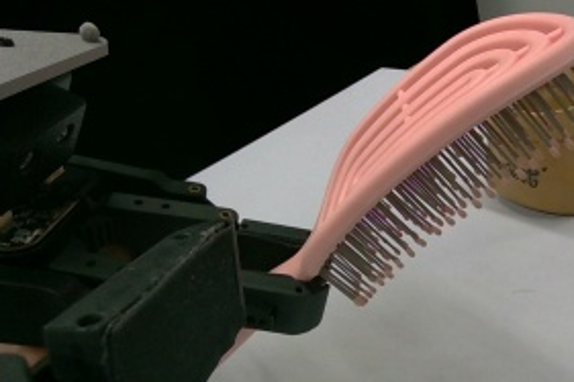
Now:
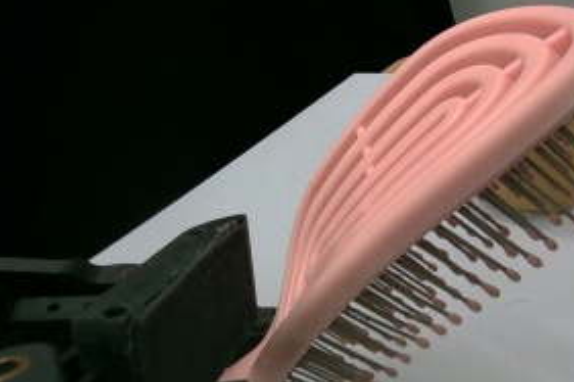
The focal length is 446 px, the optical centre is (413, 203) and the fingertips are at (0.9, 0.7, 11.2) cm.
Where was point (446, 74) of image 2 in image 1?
[473, 54]
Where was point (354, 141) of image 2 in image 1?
[395, 100]
